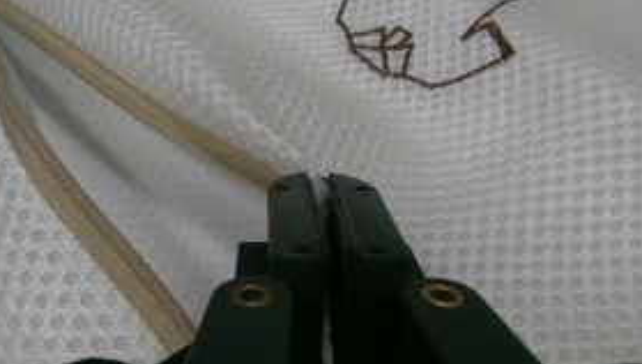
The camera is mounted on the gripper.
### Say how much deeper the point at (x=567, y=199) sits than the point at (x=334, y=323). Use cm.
4.0 cm.

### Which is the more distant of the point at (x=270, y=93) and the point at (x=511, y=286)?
The point at (x=270, y=93).

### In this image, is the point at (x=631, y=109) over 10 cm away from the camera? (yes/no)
Yes.

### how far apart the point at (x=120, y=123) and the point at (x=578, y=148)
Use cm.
13.3 cm.

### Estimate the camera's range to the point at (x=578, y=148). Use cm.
13.7 cm.

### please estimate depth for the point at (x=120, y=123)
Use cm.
15.7 cm.

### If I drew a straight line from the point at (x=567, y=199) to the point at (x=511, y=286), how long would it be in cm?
2.8 cm.

